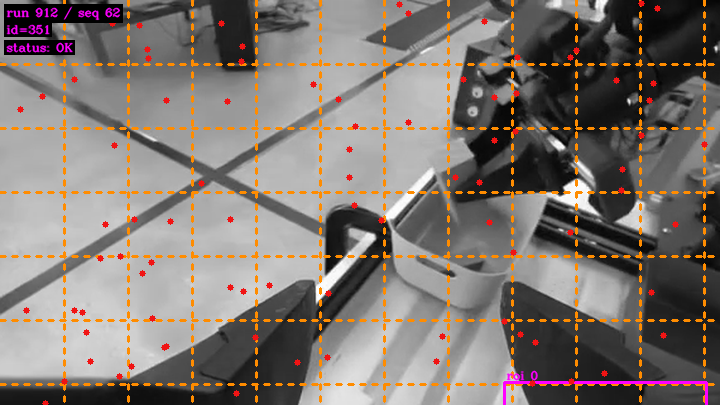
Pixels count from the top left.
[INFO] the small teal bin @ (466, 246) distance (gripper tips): 45 cm.
